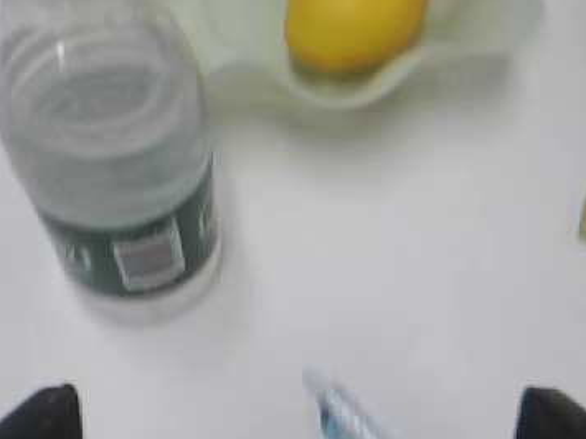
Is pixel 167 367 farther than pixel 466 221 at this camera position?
No

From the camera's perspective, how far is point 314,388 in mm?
293

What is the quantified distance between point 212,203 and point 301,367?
71 millimetres

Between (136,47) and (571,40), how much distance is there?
247mm

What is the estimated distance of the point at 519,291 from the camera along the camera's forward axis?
31.7cm

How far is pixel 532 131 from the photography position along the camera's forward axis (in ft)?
1.171

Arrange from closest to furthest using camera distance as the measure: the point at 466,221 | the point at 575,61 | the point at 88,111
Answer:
the point at 88,111 < the point at 466,221 < the point at 575,61

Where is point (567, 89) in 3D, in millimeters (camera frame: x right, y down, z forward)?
(123, -58, 369)

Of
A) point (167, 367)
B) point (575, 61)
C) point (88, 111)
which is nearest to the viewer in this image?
point (88, 111)

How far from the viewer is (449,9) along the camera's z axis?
0.383 m

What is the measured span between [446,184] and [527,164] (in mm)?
37

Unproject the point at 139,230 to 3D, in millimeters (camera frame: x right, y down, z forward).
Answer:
(-46, 3, 244)

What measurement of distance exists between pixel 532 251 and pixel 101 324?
0.171 meters

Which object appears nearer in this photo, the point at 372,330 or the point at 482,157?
the point at 372,330

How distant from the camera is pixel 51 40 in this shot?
0.659 feet

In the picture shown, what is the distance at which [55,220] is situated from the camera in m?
0.242

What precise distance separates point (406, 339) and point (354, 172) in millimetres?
77

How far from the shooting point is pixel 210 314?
0.307 m

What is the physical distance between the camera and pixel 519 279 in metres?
0.320

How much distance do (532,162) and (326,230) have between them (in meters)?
0.095

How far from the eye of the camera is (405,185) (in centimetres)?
34.0

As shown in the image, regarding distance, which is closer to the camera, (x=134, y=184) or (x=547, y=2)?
(x=134, y=184)

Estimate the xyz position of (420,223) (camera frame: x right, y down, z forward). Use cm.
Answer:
(5.2, 0.2, 33.1)
